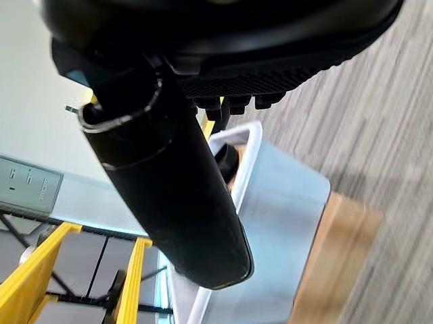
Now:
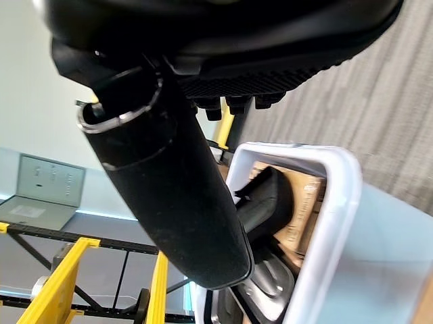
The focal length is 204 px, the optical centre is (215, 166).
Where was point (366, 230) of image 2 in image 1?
[268, 164]
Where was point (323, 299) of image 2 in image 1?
[242, 197]
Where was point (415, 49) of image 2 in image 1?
[335, 80]
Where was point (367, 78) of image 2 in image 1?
[306, 100]
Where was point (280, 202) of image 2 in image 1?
[229, 163]
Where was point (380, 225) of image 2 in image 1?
[278, 163]
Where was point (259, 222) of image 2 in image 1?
hidden
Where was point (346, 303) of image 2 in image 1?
[258, 206]
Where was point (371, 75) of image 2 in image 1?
[309, 98]
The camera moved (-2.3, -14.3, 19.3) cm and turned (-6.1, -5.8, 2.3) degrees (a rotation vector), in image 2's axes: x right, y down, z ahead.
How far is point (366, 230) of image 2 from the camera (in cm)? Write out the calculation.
Match in image 1: (268, 164)
Lens distortion: small
With the camera's turn undone = (268, 164) rotated by (6.1, 5.8, -2.3) degrees = (291, 139)
Disparity in y = 139 − 230 = -91 px
Pixels from centre = 139 − 166 = -27 px
Depth = (focal length × move down − pixels from centre × move ahead) / disparity = (204 × (-14.3) − (-27) × 19.3) / (-91) = (-2917.2 − (-521.1)) / (-91) = -2396.1 / (-91) = 26.3 cm
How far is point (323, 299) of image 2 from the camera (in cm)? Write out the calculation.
Match in image 1: (242, 197)
Lens distortion: small
With the camera's turn undone = (242, 197) rotated by (6.1, 5.8, -2.3) degrees = (264, 174)
Disparity in y = 174 − 299 = -125 px
Pixels from centre = 174 − 166 = 8 px
Depth = (focal length × move down − pixels from centre × move ahead) / disparity = (204 × (-14.3) − 8 × 19.3) / (-125) = (-2917.2 − 154.4) / (-125) = -3071.6 / (-125) = 24.6 cm
